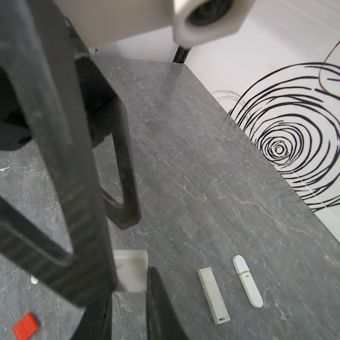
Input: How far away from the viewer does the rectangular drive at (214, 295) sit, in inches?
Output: The camera is 10.1 in from the rectangular drive at (214, 295).
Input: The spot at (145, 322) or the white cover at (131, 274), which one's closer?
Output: The white cover at (131, 274), I think.
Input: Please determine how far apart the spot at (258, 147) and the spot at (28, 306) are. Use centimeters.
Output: 58.0 cm or so.
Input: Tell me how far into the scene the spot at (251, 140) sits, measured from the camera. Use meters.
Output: Close to 0.584 m.
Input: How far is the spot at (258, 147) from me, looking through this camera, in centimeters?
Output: The camera is 57.3 cm from the spot at (258, 147).
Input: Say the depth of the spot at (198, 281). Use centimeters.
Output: It's about 26.6 cm away.
